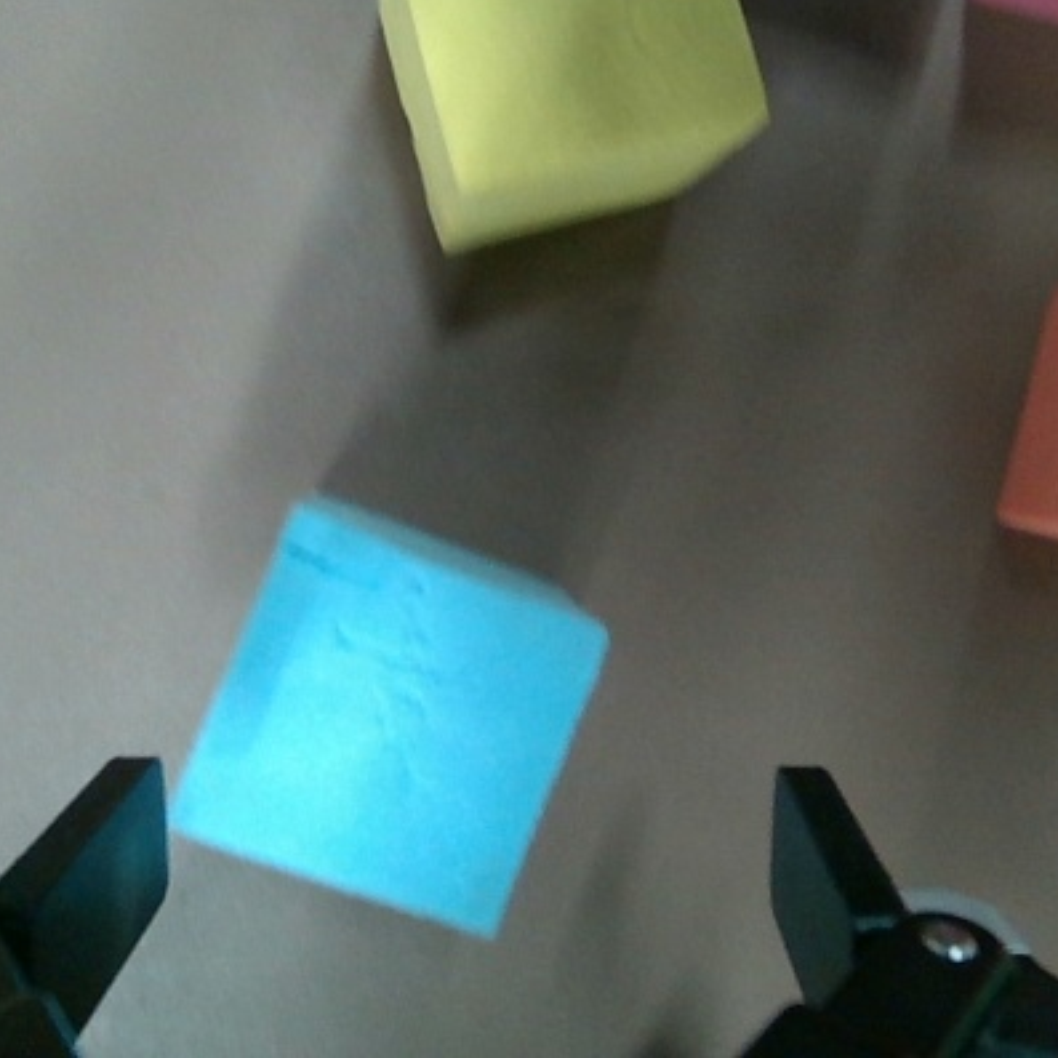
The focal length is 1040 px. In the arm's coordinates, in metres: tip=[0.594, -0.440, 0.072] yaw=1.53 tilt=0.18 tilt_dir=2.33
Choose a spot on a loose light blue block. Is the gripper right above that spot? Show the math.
Loose light blue block: pixel (393, 718)
Going straight down, the gripper lands at: (464, 783)
Gap right in the picture ≈ -0.013 m
Gap up in the picture ≈ 0.012 m
Picture right, in the arm's axes = (cos(yaw), sin(yaw)) = (cos(1.53), sin(1.53)) = (0.041, 0.999)
Picture up, in the arm's axes = (-sin(yaw), cos(yaw)) = (-0.999, 0.041)
Move = gap right × picture right + gap up × picture up = -0.013 × (0.041, 0.999) + 0.012 × (-0.999, 0.041) = (-0.013, -0.012) m
Goal = tip + move = (0.594, -0.440) + (-0.013, -0.012) = (0.581, -0.452) m
Length of the move = √((-0.013)² + (-0.012)²) = 0.018 m
Lined up (within 0.02 m)? 0.018 < 0.02, so yes
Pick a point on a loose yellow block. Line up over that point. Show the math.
Loose yellow block: pixel (563, 22)
Going straight down, the gripper lands at: (464, 783)
Gap right in the picture ≈ 0.019 m
Gap up in the picture ≈ 0.136 m
Picture right, in the arm's axes = (cos(yaw), sin(yaw)) = (cos(1.53), sin(1.53)) = (0.041, 0.999)
Picture up, in the arm's axes = (-sin(yaw), cos(yaw)) = (-0.999, 0.041)
Move = gap right × picture right + gap up × picture up = 0.019 × (0.041, 0.999) + 0.136 × (-0.999, 0.041) = (-0.135, 0.025) m
Goal = tip + move = (0.594, -0.440) + (-0.135, 0.025) = (0.459, -0.415) m
Length of the move = √((-0.135)² + 0.025²) = 0.137 m
Lined up to begin with (within 0.02 m)? 0.137 ≥ 0.02, so no
